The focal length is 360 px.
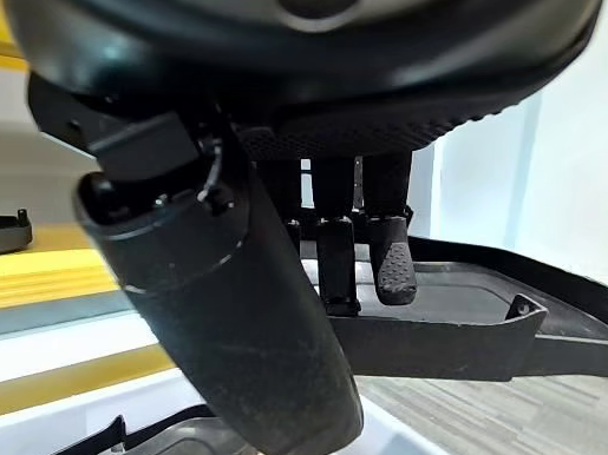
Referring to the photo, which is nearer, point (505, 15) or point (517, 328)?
point (505, 15)

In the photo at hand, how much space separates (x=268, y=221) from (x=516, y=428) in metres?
1.331

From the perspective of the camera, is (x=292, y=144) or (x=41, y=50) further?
(x=292, y=144)

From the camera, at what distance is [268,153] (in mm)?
86

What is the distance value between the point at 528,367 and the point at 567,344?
0.018 m

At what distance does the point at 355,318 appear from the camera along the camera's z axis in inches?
5.08

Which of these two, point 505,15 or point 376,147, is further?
point 376,147

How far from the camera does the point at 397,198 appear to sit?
0.428ft

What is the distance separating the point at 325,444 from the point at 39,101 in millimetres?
92

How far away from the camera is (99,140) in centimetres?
5.5

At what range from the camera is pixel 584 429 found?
1056mm

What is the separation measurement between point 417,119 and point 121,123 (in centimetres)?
5.0

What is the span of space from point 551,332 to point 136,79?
21.8 cm

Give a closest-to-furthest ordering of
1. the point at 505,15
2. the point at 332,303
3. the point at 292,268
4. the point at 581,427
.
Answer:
the point at 505,15 → the point at 292,268 → the point at 332,303 → the point at 581,427

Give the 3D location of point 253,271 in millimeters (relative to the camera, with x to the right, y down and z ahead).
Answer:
(-9, 8, 63)

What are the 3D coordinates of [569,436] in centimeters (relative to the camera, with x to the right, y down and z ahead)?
(77.4, 61.1, 102.9)

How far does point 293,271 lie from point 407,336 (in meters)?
0.078

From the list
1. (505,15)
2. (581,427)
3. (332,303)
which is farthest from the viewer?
(581,427)

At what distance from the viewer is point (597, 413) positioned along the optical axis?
112.7cm

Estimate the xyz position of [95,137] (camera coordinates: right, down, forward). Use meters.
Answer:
(-0.032, -0.014, 0.055)

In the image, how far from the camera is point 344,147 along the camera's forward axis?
0.274 ft

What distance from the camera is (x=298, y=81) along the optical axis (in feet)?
0.178

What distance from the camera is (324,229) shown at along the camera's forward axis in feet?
0.440
